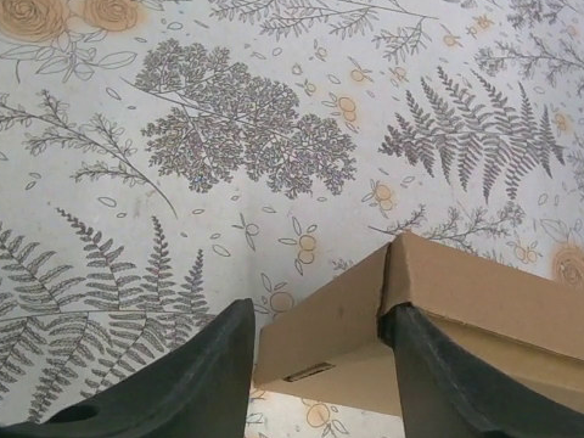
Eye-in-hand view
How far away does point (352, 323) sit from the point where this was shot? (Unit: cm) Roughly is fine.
About 17 cm.
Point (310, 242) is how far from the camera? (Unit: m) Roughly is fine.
About 0.29 m.
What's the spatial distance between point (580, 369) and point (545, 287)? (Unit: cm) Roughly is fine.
About 3 cm.
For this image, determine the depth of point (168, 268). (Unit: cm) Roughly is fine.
About 26 cm.
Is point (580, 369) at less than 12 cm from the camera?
No.
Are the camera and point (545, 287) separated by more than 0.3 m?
No.
